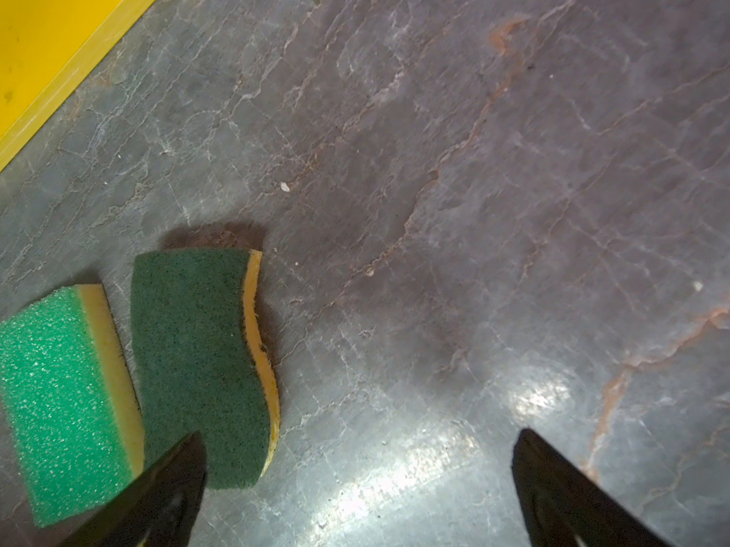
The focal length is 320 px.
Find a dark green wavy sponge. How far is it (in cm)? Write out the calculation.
Pixel: (202, 366)
Edge pixels: (137, 377), (268, 361)
Apparent span = sqrt((268 - 137)^2 + (377 - 361)^2) = 132 px
Real span: about 6.6 cm
Distance = focal length * real span / apparent span = 320 * 6.6 / 132 = 16.0 cm
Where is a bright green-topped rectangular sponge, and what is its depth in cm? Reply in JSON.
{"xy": [65, 383], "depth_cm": 17.8}
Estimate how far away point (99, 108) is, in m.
0.20
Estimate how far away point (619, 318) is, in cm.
14.0
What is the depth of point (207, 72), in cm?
18.6
